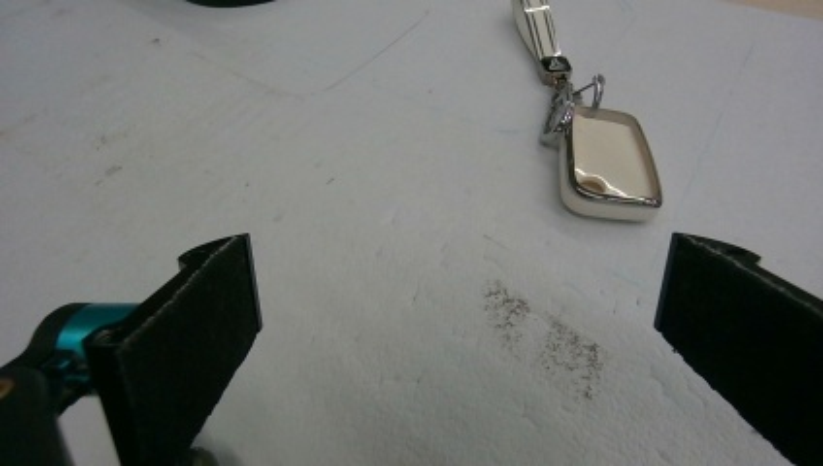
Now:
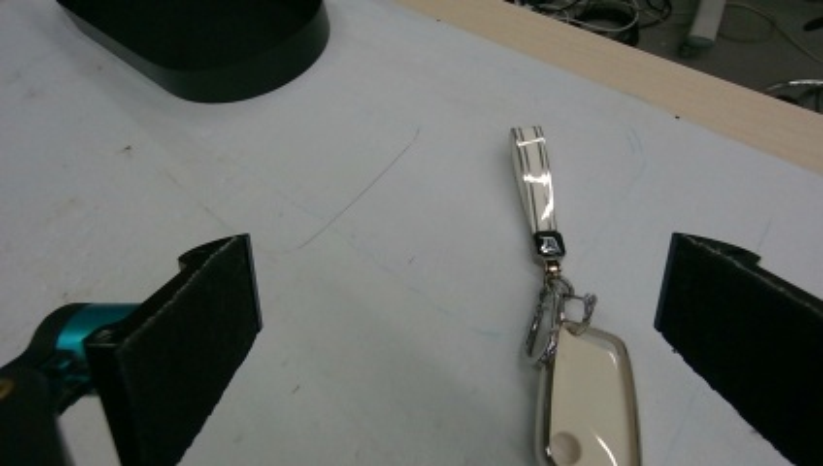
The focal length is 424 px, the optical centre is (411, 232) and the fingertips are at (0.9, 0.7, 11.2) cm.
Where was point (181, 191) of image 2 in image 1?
[209, 63]
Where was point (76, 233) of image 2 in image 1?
[111, 98]
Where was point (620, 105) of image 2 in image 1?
out of view
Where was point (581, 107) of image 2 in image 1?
out of view
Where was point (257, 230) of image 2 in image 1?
[284, 82]
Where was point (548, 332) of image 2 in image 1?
[563, 112]
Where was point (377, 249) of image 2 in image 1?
[398, 86]
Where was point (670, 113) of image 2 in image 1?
out of view
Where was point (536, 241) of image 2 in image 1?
[544, 64]
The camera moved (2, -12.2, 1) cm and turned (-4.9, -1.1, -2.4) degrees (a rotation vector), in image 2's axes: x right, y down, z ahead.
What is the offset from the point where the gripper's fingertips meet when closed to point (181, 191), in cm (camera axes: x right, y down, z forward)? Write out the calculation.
In image 1: (209, 63)
Lens distortion: small
Corrected for the turn = (209, 63) rotated by (4.9, 1.1, 2.4) degrees = (219, 13)
Parallax in y = 13 - 191 = -178 px
Pixels from centre = 13 - 232 = -219 px
Depth = (focal length * move down - pixels from centre * move ahead) / parallax = (424 * (-12.2) - (-219) * 1) / (-178) = (-5172.8 - (-219)) / (-178) = -4953.8 / (-178) = 27.8 cm
Right of the camera = (x - centre x) * depth / focal length = (181 - 411) * 27.8 / 424 = -15.1 cm
Down from the camera = (y - centre y) * depth / focal length = (191 - 232) * 27.8 / 424 = -2.7 cm
From the fingertips = (right, down, depth) - fingertips = (-15.1, -2.7, 27.8) - (0.9, 0.7, 11.2) = (-16.0, -3.4, 16.6) cm
Between the fingers? no
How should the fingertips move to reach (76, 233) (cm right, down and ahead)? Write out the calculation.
In image 1: (111, 98)
Lens distortion: small
Corrected for the turn = (111, 98) rotated by (4.9, 1.1, 2.4) degrees = (120, 46)
Parallax in y = 46 - 233 = -187 px
Pixels from centre = 46 - 232 = -186 px
Depth = (focal length * move down - pixels from centre * move ahead) / parallax = (424 * (-12.2) - (-186) * 1) / (-187) = (-5172.8 - (-186)) / (-187) = -4986.8 / (-187) = 26.7 cm
Right of the camera ~ -21.4 cm
Down from the camera ~ 0.1 cm
From the fingertips = (right, down, depth) - fingertips = (-21.4, 0.1, 26.7) - (0.9, 0.7, 11.2) = (-22.3, -0.6, 15.5) cm
Between the fingers? no
